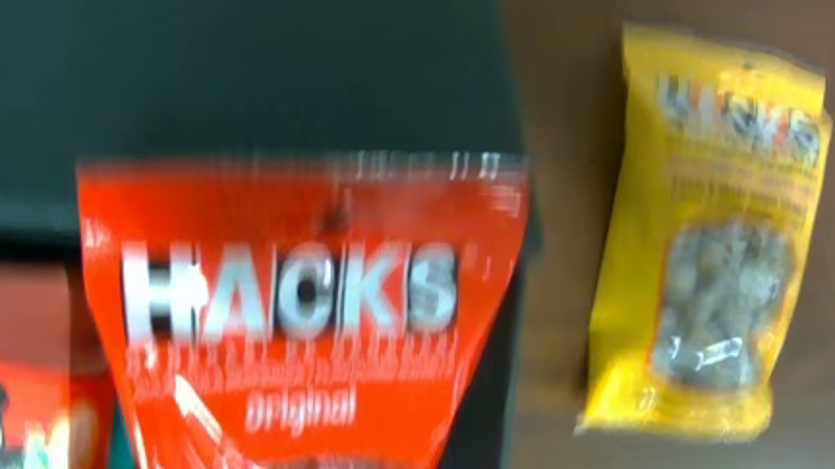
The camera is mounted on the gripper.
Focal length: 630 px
What is the real-world size of the yellow bag located at x=727, y=120 at its longest? No need to be exact. -> Roughly 17 cm
What depth would a depth sensor at the camera report for the yellow bag located at x=727, y=120? No need to be exact. -> Roughly 26 cm
